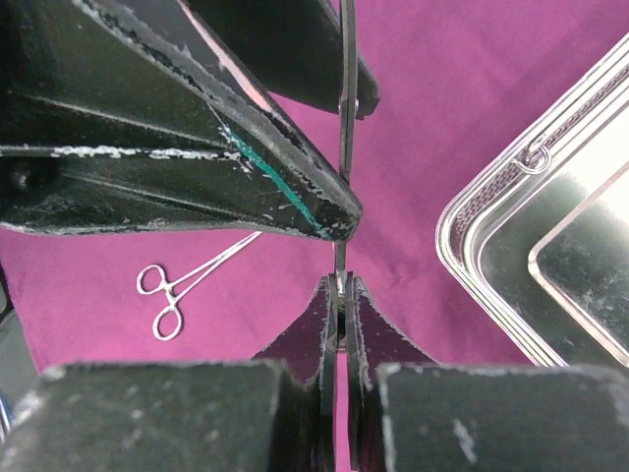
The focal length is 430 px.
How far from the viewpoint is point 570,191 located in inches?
10.02

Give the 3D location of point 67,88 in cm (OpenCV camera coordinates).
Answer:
(-4.6, -2.7, 8.2)

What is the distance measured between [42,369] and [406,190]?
35.4 cm

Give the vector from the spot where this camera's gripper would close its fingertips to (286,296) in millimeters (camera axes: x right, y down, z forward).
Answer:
(-31, 28, 171)

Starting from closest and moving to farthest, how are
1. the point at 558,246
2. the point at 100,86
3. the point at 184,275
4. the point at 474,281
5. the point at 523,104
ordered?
the point at 100,86 → the point at 474,281 → the point at 558,246 → the point at 523,104 → the point at 184,275

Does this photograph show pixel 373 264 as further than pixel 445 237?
Yes

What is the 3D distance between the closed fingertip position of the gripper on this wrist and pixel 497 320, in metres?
0.100

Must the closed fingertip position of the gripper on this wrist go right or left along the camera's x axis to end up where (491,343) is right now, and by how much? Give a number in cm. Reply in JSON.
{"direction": "right", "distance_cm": 10.2}

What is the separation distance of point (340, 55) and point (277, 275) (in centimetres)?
21.8

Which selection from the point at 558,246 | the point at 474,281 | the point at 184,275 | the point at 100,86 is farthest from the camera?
the point at 184,275

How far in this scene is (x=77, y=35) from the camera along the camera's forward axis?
0.073m

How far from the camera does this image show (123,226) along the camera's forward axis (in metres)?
0.102

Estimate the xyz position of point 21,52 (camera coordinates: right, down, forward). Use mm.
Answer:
(-51, -32, 78)

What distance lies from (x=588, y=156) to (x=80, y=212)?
27.7 cm

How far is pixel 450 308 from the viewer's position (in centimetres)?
27.4

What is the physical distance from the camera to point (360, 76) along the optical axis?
13.2 cm

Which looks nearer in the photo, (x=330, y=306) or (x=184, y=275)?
(x=330, y=306)

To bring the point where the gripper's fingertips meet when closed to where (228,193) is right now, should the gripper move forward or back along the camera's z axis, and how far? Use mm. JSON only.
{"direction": "back", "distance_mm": 49}

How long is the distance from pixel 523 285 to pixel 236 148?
0.227 m

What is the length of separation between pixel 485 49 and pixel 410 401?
32.7cm

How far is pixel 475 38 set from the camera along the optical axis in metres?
0.303

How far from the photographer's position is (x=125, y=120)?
86 mm

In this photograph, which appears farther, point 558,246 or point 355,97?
point 558,246

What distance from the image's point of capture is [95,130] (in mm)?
86

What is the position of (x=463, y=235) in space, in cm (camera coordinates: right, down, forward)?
(8.1, 0.0, 22.5)

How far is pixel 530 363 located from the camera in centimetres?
25.1

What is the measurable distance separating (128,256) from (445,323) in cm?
27.5
